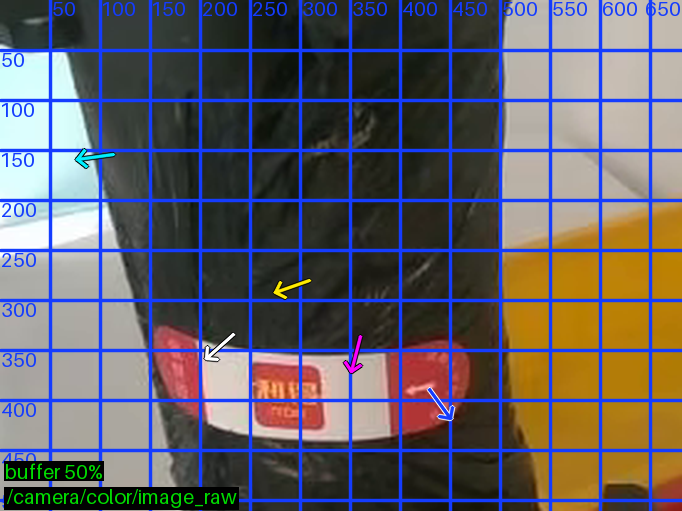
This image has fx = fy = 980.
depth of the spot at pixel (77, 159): 95.7 in
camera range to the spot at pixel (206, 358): 4.1 in
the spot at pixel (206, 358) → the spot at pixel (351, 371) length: 0.6 in
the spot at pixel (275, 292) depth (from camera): 3.8 in
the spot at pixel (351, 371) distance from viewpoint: 3.9 in
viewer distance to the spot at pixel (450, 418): 4.2 in
